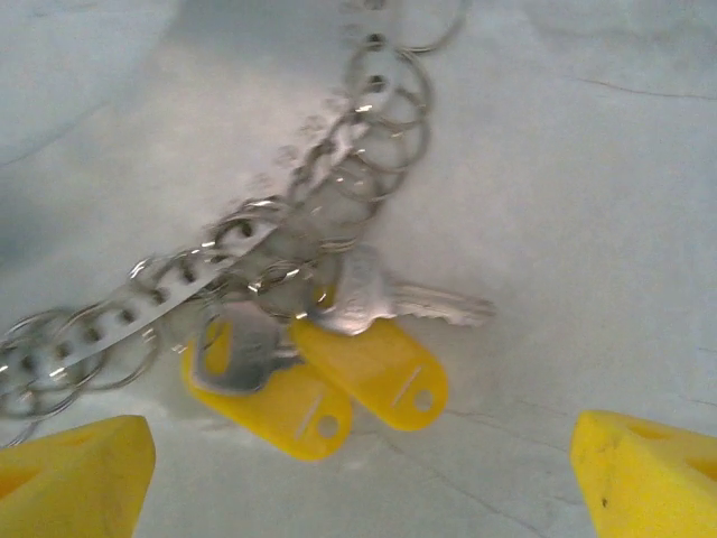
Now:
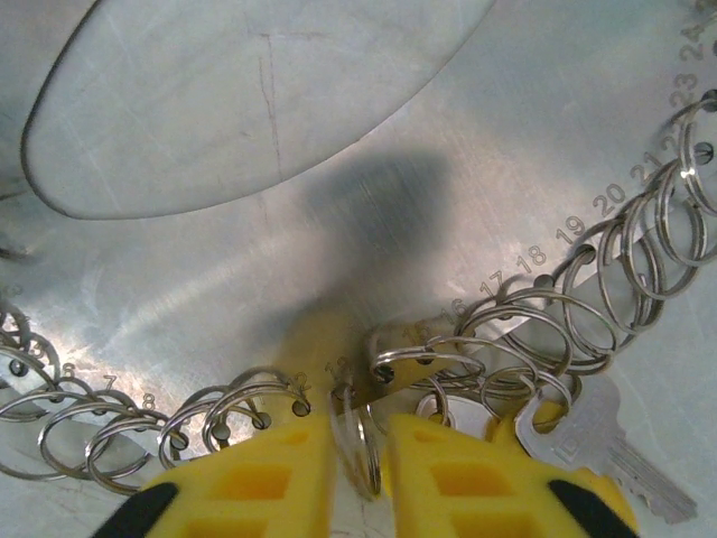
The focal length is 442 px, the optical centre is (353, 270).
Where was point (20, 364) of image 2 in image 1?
out of view
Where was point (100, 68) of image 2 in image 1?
out of view
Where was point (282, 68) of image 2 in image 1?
[66, 38]
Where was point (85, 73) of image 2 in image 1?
out of view
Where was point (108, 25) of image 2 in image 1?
out of view
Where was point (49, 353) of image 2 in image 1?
out of view
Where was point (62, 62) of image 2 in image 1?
out of view
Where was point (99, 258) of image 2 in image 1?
out of view
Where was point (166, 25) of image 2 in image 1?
out of view
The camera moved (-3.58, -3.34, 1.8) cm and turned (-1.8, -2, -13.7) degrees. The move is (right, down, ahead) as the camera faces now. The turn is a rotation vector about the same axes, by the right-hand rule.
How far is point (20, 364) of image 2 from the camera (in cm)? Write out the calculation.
In image 1: out of view, so can't triangulate
Depth by eye ≈ 9.8 cm
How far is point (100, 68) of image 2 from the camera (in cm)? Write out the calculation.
In image 1: out of view, so can't triangulate
Depth by eye ≈ 8.7 cm
